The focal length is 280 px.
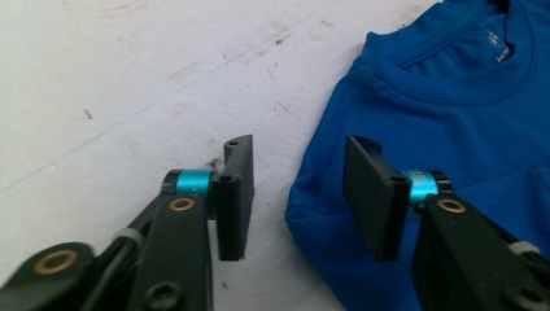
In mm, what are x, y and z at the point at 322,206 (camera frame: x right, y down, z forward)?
(18, 20, 108)

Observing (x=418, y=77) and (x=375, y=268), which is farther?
(x=418, y=77)

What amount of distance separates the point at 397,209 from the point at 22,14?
0.609ft

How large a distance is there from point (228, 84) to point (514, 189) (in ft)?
0.441

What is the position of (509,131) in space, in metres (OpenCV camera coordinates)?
(0.114, -0.012, 0.136)

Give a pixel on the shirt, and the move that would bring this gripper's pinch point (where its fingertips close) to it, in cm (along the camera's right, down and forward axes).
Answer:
[467,117], offset (8.4, -2.1, 2.5)

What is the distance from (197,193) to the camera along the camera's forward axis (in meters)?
0.079

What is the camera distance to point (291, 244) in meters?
0.104

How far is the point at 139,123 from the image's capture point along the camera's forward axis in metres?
0.118

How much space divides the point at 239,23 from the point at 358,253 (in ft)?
0.417

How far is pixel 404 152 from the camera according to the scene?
0.125 meters

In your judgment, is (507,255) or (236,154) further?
(236,154)

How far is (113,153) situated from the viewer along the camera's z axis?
111mm

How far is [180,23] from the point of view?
0.145m

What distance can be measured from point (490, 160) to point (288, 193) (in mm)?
96

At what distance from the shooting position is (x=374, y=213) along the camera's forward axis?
0.253 feet

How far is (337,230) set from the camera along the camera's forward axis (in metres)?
0.088

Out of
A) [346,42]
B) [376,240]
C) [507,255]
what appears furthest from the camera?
[346,42]
